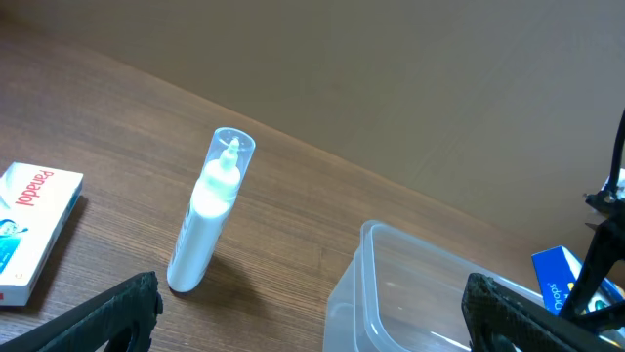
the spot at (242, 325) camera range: 25.9 centimeters.
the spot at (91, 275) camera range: 23.8 centimeters.
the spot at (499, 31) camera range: 49.9 centimeters.
